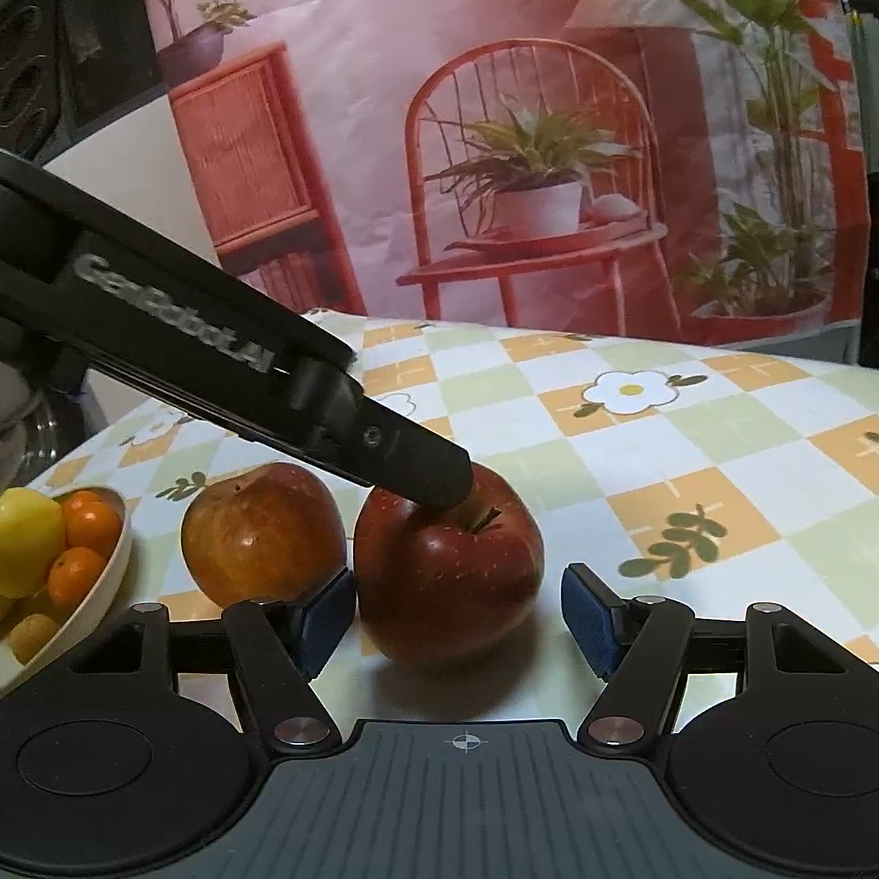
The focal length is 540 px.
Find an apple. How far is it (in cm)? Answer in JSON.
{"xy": [447, 583], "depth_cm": 12.3}
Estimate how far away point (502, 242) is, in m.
0.81
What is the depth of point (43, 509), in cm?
21.8
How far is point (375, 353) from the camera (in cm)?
44.7
